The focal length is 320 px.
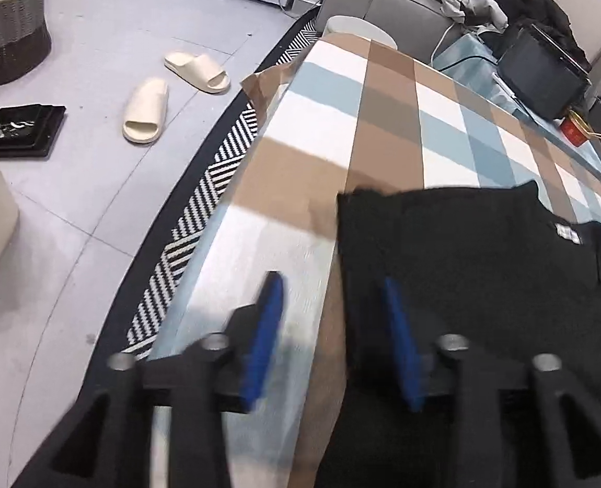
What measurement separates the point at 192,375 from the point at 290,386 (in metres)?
0.099

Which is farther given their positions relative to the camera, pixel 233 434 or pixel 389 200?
pixel 389 200

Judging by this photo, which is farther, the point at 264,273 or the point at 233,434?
the point at 264,273

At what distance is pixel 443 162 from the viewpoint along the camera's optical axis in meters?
0.293

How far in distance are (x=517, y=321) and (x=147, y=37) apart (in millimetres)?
1539

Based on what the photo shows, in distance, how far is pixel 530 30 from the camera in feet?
2.196

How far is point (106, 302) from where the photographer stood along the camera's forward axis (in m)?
0.610

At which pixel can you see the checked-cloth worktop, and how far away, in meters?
[384,104], 0.314 meters

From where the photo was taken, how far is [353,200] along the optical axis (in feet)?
0.712

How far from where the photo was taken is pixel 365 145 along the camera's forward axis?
0.270 meters

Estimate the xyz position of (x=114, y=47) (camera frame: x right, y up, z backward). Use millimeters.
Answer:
(-811, 768, -991)

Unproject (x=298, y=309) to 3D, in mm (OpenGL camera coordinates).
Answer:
(-2, -38, -183)

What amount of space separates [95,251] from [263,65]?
0.977m

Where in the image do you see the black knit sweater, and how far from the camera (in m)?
[489,287], 0.215 m

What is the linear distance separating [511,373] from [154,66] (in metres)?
1.316

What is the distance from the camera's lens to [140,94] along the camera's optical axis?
0.841m

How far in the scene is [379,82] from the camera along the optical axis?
33.7 centimetres

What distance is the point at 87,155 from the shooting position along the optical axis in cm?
75.1

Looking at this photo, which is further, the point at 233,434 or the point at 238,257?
the point at 238,257
